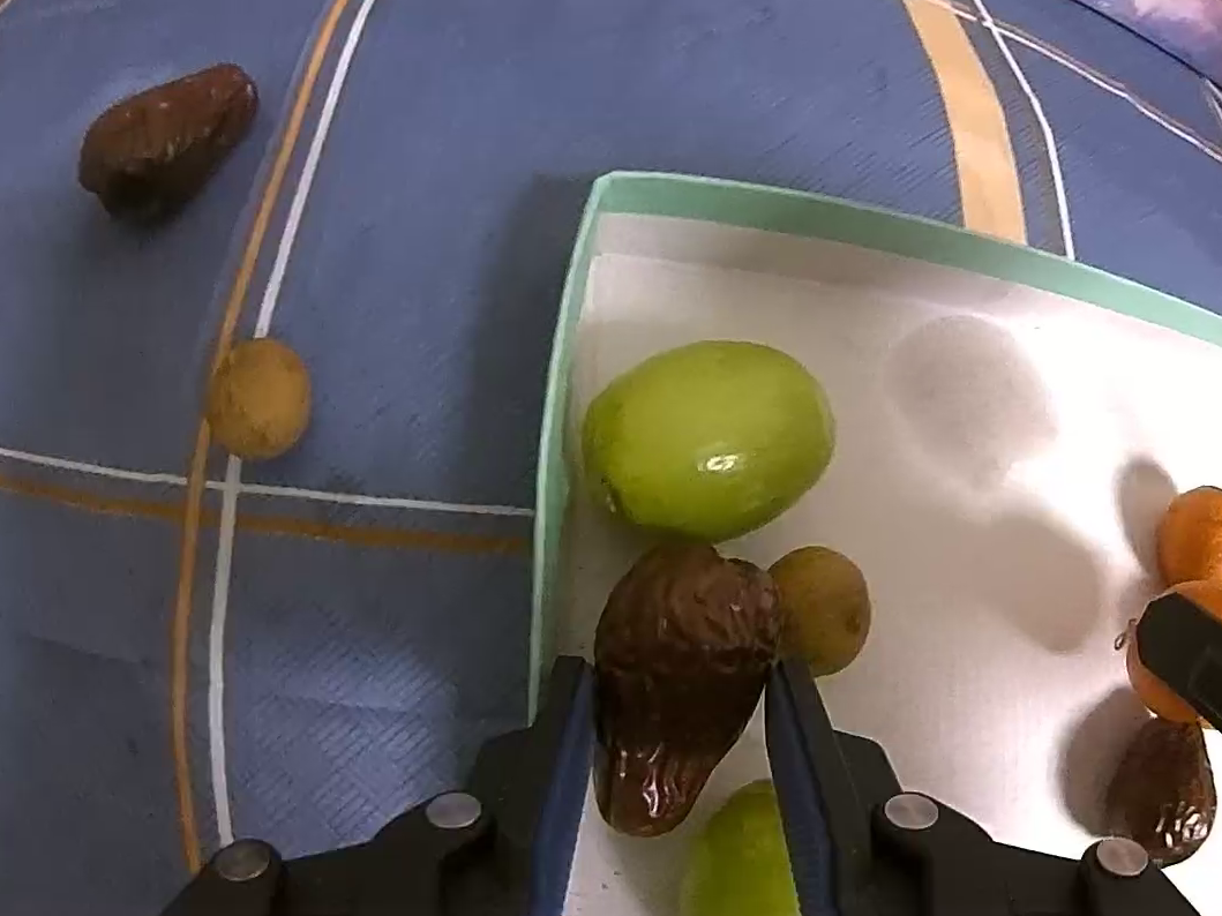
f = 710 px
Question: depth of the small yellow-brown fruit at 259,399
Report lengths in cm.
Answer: It's roughly 12.6 cm from the lens.

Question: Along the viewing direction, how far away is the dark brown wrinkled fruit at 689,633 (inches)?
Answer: It's 4.5 in away.

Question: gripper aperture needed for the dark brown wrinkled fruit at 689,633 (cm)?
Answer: I'd say 2.8 cm.

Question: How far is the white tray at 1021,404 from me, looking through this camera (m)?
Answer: It's 0.185 m away.

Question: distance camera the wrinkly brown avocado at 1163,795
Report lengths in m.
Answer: Approximately 0.139 m.

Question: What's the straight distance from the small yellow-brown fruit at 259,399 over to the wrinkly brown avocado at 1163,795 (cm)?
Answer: I'd say 23.5 cm.

